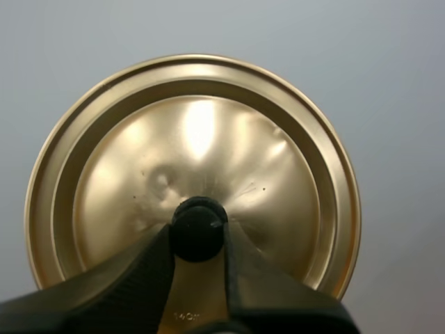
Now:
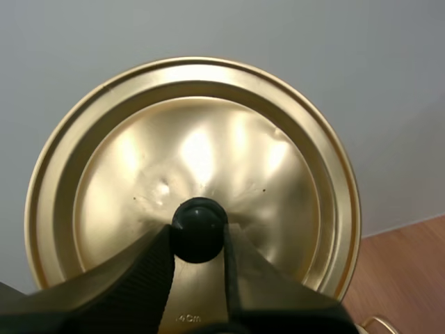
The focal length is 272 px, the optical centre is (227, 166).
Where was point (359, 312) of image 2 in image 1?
out of view
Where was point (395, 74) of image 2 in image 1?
[373, 217]
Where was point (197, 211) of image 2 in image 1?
moved
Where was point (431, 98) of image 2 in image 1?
[409, 239]
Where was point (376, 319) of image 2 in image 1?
out of view
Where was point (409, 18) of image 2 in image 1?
[376, 177]
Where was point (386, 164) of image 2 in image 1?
[380, 299]
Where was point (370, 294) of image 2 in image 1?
out of view
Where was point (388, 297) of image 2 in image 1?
out of view
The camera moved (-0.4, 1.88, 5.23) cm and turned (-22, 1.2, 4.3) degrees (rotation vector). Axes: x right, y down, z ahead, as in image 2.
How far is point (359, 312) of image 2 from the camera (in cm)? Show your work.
In image 1: out of view, so can't triangulate
Depth ≈ 40.5 cm
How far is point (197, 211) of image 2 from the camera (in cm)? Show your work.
In image 1: it moved, so can't triangulate
Depth ≈ 12.3 cm
